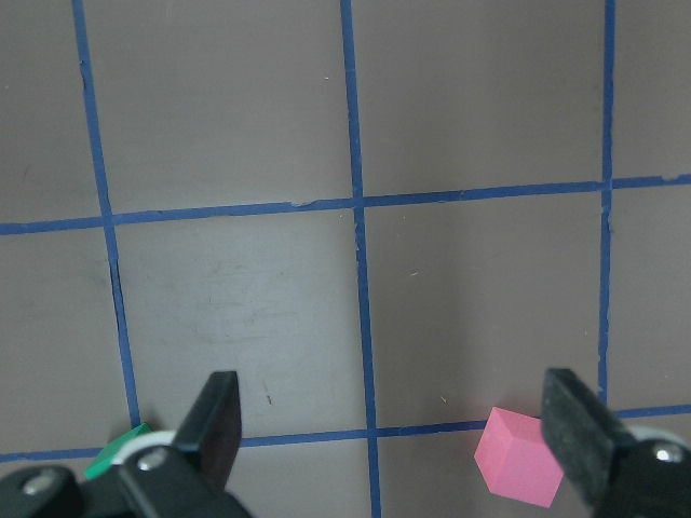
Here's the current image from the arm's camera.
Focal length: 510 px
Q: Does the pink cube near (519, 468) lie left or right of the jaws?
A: The pink cube near (519, 468)? right.
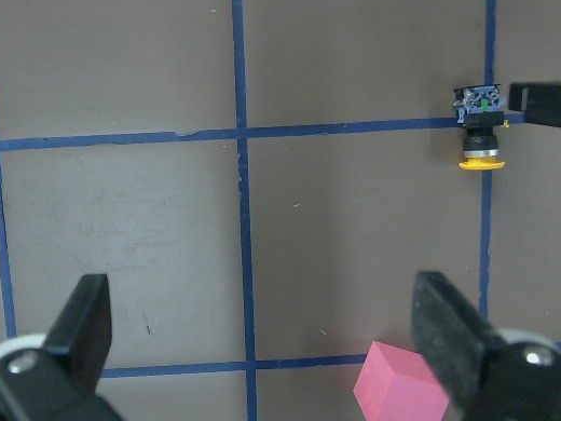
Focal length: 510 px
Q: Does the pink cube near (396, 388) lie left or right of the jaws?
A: The pink cube near (396, 388)? right.
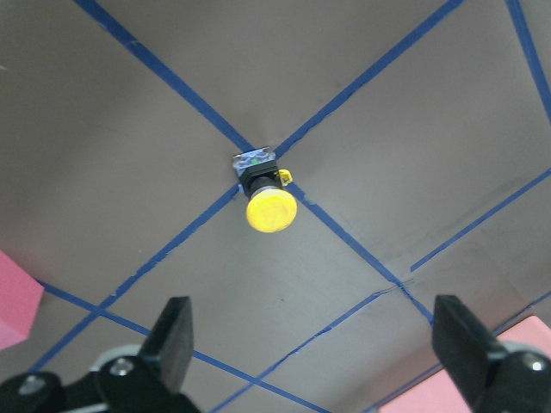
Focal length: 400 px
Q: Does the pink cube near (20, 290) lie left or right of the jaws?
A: The pink cube near (20, 290)? left.
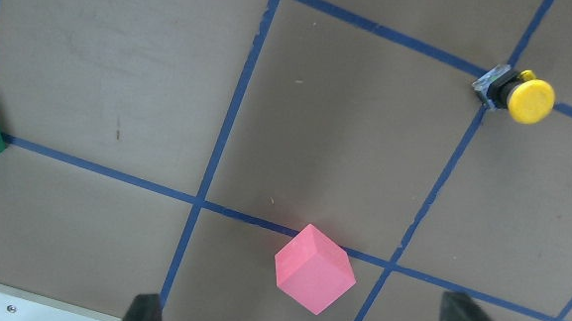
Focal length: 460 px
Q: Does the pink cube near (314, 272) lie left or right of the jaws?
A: The pink cube near (314, 272)? right.
